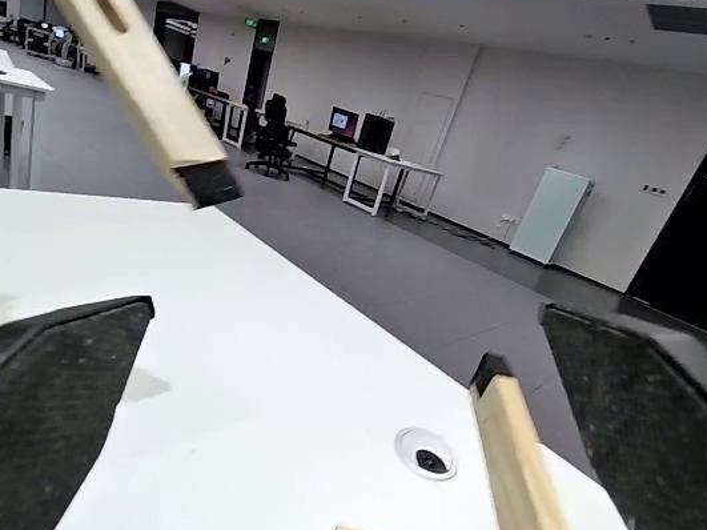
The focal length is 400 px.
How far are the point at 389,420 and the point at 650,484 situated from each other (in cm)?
32.6

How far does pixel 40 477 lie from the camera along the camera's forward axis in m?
0.060

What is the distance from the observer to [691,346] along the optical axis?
2.47 inches

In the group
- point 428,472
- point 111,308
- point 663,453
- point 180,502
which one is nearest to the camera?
point 663,453

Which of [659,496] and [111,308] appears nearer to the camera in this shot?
[659,496]

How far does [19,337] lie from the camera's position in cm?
6.0

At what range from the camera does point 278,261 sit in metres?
0.683

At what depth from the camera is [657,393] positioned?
0.062 metres

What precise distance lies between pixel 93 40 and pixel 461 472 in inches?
15.66

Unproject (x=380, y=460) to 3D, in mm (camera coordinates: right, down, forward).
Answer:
(21, 157, 318)

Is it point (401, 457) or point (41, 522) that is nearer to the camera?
point (41, 522)

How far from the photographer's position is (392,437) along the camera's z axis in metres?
0.348

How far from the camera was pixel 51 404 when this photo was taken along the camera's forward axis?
0.064m

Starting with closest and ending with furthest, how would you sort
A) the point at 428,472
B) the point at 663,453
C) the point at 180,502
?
the point at 663,453 → the point at 180,502 → the point at 428,472

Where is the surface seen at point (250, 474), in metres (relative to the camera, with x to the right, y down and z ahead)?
(-0.070, 0.144, 0.271)

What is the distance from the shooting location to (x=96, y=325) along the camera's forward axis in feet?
0.250

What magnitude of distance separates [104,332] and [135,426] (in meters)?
0.249

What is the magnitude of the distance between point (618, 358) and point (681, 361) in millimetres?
11

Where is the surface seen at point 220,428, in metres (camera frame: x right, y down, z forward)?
(-0.102, 0.124, 0.302)

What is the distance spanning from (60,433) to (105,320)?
0.071ft

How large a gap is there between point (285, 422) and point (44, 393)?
0.287m

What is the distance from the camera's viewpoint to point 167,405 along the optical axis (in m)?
0.309
